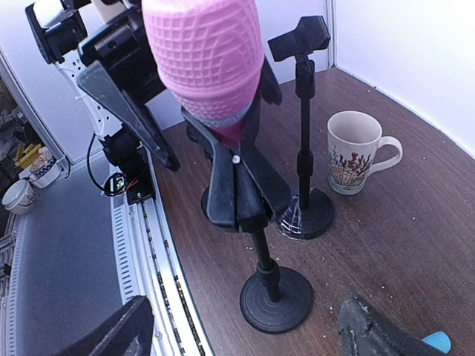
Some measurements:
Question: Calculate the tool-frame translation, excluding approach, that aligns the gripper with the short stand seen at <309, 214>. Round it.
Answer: Aligning the claw with the short stand seen at <309, 214> in the gripper's own frame takes 11 cm to the right and 14 cm down.

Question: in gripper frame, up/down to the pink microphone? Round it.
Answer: Looking through the wrist camera, the vertical separation between the gripper's forward line and the pink microphone is 10 cm up.

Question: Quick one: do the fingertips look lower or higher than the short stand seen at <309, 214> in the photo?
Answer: In the photo, the fingertips appear lower than the short stand seen at <309, 214>.

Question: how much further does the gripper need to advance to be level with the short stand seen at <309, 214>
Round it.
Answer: The approach-axis offset between the TCP and the short stand seen at <309, 214> is 30 cm.

